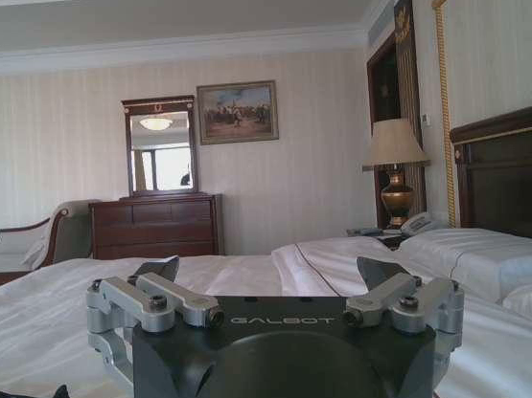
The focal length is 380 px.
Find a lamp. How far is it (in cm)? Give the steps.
Pixel: (395, 146)
Edge pixels: (381, 121), (412, 203)
Size in pixels = sqrt((412 - 381)^2 + (203 - 121)^2) = 88 px
Real size ≈ 56.8 cm
Distance = focal length * real size / size in pixels = 380 * 56.8 / 88 = 245.3 cm
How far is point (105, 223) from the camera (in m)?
3.343
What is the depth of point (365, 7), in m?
3.349
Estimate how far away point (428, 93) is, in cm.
238.9
